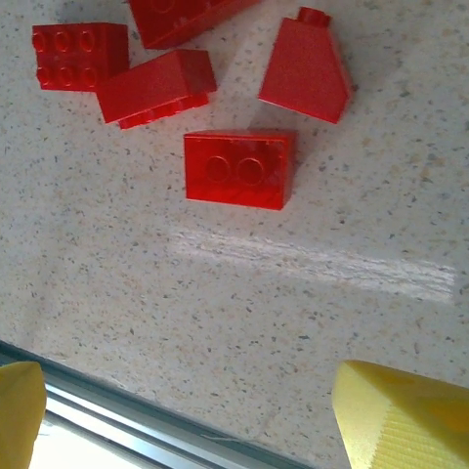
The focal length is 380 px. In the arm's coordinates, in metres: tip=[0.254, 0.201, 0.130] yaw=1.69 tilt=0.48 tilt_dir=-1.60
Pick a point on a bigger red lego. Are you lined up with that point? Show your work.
Bigger red lego: at (308, 80)
Where the gripper would land: (297, 225)
Offset right in the image ≈ 0.004 m
Offset up in the image ≈ 0.068 m
Image right, in the arm's axes = (cos(yaw), sin(yaw)) = (cos(1.69), sin(1.69)) = (-0.119, 0.993)
Image up, in the arm's axes = (-sin(yaw), cos(yaw)) = (-0.993, -0.119)
Move = offset right · image right + offset up · image up = 0.004 · (-0.119, 0.993) + 0.068 · (-0.993, -0.119) = (-0.068, -0.004) m
Goal = tip + move = (0.254, 0.201) + (-0.068, -0.004) = (0.186, 0.197) m
Length of the move = √((-0.068)² + (-0.004)²) = 0.068 m
Lined up (within 0.02 m)? 0.068 ≥ 0.02, so no
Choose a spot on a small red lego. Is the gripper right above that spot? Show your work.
Small red lego: at (234, 166)
Where the gripper would land: (297, 225)
Offset right in the image ≈ -0.027 m
Offset up in the image ≈ 0.031 m
Image right, in the arm's axes = (cos(yaw), sin(yaw)) = (cos(1.69), sin(1.69)) = (-0.119, 0.993)
Image up, in the arm's axes = (-sin(yaw), cos(yaw)) = (-0.993, -0.119)
Move = offset right · image right + offset up · image up = -0.027 · (-0.119, 0.993) + 0.031 · (-0.993, -0.119) = (-0.028, -0.030) m
Goal = tip + move = (0.254, 0.201) + (-0.028, -0.030) = (0.226, 0.171) m
Length of the move = √((-0.028)² + (-0.030)²) = 0.041 m
Lined up (within 0.02 m)? 0.041 ≥ 0.02, so no
